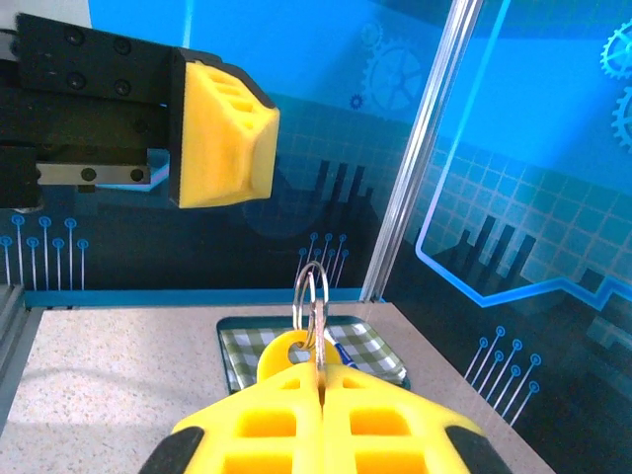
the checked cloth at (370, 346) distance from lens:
73.7 cm
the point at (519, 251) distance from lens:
65.2 cm
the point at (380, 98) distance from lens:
78.9 cm
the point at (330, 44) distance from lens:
70.3 cm
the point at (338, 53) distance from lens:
71.6 cm
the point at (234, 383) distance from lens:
56.4 cm
